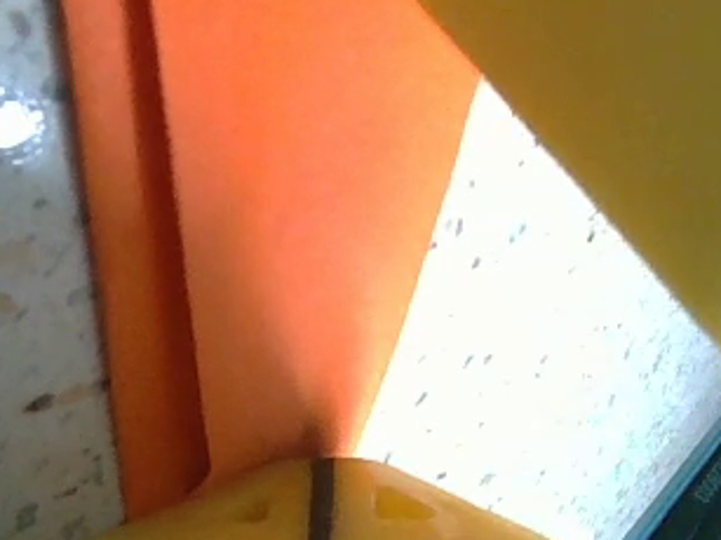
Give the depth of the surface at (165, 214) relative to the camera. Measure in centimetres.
6.1 centimetres.

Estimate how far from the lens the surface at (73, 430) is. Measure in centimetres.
6.6 centimetres.

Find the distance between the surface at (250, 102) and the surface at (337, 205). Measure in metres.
0.017 metres.

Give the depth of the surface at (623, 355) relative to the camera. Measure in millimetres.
189 millimetres.

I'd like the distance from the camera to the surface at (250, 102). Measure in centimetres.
6.1 centimetres.

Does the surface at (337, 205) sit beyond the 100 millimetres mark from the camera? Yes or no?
No.

